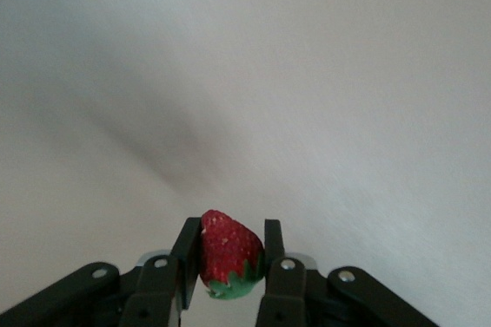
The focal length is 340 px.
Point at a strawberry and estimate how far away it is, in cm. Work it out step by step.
Position in the image: (232, 251)
Edges: (232, 219), (232, 298)
Apparent span = 298 - 219 = 79 px
True span ≈ 3.0 cm
Distance from the camera = focal length × true span / apparent span = 340 × 3.0 / 79 = 12.9 cm
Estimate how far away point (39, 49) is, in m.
0.214
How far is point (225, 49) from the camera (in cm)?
22.2
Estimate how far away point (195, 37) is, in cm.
22.0
